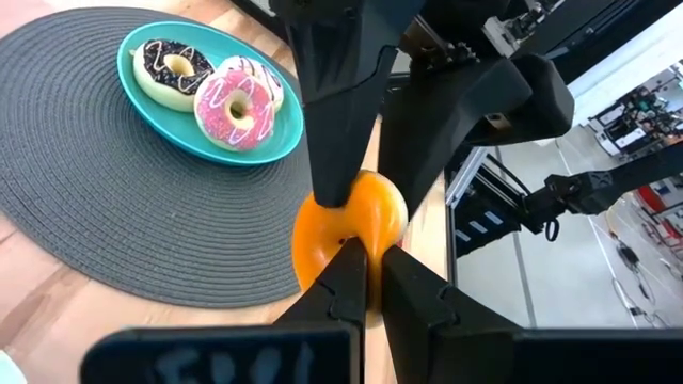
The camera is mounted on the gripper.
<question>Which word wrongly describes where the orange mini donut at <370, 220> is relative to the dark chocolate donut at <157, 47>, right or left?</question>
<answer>left</answer>
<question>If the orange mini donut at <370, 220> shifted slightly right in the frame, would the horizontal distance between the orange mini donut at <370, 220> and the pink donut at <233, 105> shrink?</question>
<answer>no</answer>
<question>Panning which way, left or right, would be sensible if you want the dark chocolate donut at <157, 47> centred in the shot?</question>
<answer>left</answer>
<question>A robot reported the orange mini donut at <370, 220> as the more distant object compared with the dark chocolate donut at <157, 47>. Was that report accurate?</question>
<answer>no</answer>
